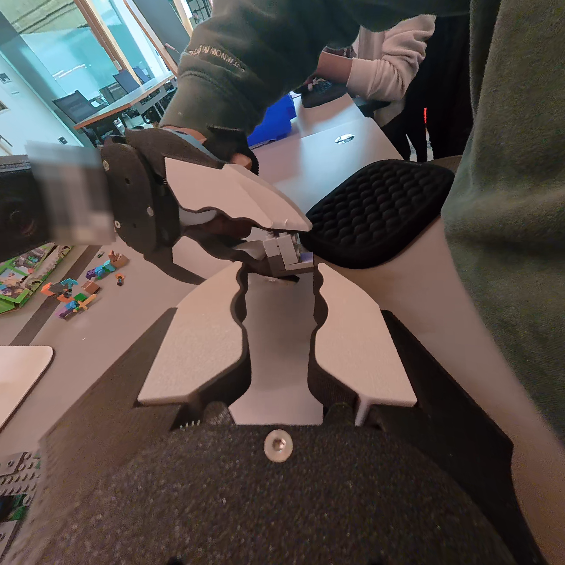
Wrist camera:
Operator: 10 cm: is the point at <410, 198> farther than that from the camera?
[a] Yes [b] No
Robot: a
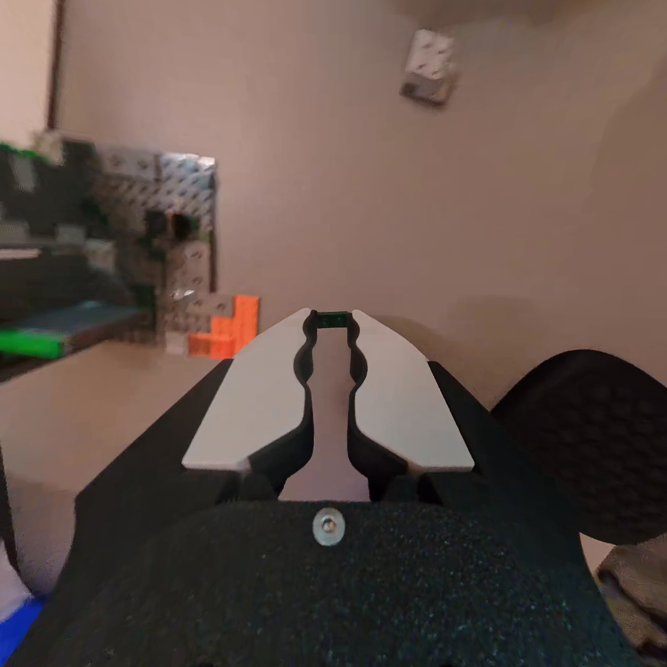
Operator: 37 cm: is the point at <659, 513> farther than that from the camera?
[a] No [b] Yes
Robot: a
